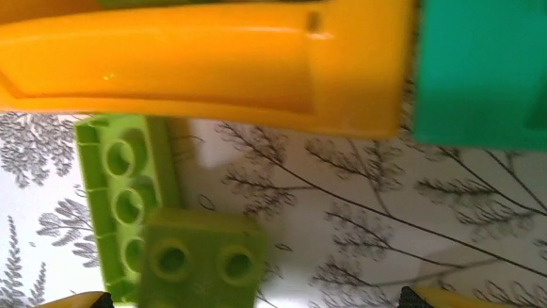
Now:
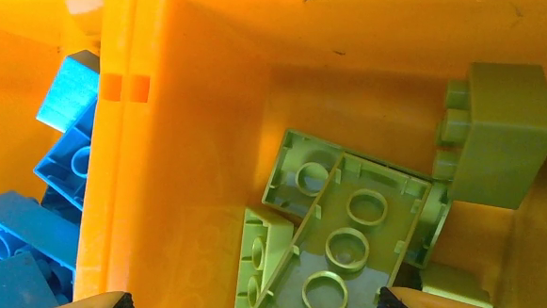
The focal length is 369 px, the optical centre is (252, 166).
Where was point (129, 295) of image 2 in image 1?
on the gripper
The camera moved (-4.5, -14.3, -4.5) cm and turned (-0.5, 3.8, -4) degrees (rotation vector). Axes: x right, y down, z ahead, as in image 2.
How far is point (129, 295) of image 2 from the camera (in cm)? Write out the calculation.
Match in image 1: it moves with the camera, so can't triangulate
Depth by eye ≈ 9.0 cm
